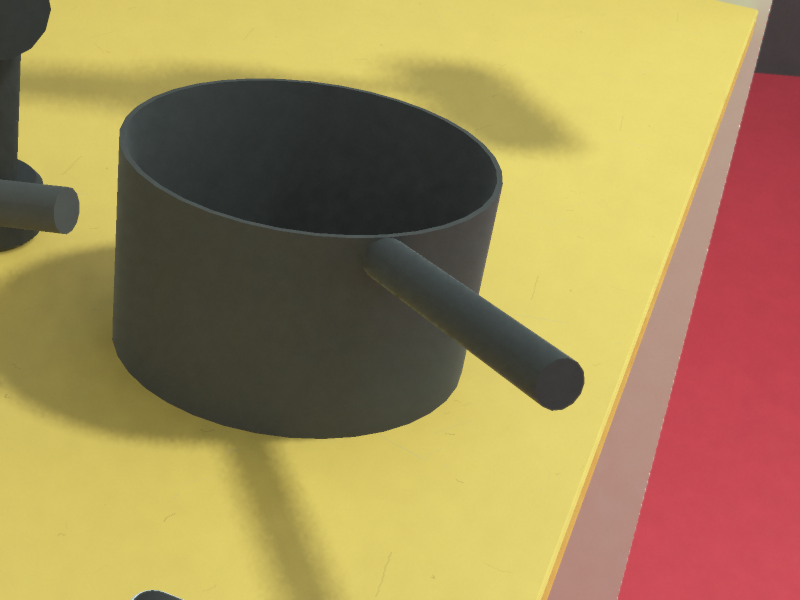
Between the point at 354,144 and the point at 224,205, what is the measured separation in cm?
8.4

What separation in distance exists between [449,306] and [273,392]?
0.473 feet

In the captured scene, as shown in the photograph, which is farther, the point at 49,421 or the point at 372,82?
the point at 372,82

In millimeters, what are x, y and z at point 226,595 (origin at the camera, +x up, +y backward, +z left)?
(-127, -697, 75)

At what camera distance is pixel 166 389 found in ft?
2.691

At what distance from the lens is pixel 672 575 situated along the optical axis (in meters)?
2.213

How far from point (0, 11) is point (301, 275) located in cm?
24.5

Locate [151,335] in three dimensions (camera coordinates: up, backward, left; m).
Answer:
(-0.018, -0.815, 0.125)

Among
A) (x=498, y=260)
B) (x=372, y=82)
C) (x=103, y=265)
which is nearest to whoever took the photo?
(x=103, y=265)

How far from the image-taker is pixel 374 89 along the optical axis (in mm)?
1255

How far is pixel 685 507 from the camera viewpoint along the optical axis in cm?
236.3

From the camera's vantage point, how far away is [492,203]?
0.816 metres

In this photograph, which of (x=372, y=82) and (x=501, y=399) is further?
(x=372, y=82)

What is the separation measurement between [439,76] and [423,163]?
1.286 ft

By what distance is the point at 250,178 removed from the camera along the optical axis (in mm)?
946

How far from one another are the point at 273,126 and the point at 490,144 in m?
0.291

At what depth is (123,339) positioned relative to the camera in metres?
0.843

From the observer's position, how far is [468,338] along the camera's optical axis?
670mm

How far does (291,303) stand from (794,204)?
2.813 m

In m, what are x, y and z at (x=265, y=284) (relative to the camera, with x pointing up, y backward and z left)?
(0.007, -0.769, 0.064)

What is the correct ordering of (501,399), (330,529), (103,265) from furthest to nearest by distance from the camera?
1. (103,265)
2. (501,399)
3. (330,529)

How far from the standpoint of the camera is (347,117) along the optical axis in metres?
0.935
